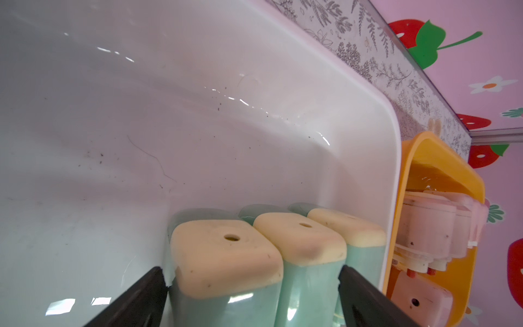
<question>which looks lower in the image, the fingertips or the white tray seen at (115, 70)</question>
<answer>The fingertips are lower in the image.</answer>
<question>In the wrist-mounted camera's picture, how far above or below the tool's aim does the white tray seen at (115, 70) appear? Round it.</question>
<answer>Move 9 cm up.</answer>
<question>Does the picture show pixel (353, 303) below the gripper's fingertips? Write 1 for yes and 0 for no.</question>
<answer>1.</answer>
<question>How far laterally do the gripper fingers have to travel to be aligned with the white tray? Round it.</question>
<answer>Probably 9 cm to the left.</answer>
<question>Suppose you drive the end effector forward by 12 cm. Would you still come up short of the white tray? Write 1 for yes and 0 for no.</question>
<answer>0</answer>
